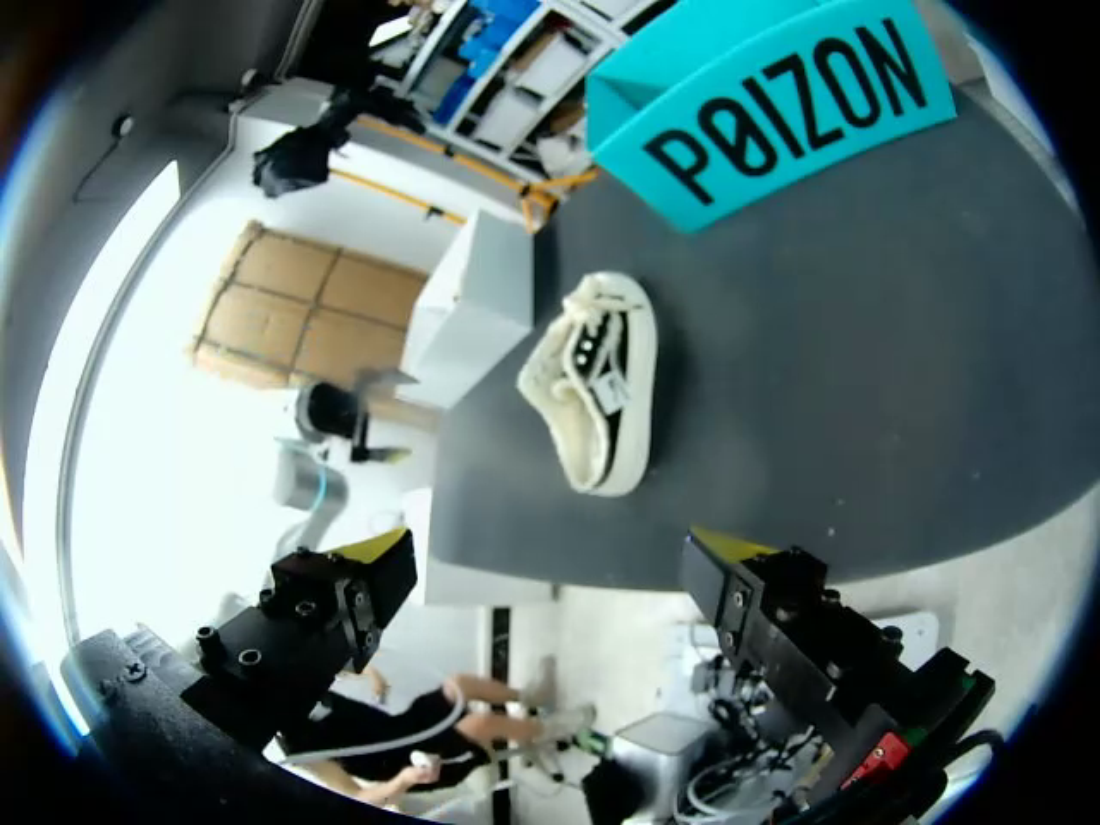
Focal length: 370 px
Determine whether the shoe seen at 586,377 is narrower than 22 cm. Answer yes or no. yes
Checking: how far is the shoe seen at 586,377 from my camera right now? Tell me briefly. Estimated at 33.2 cm.
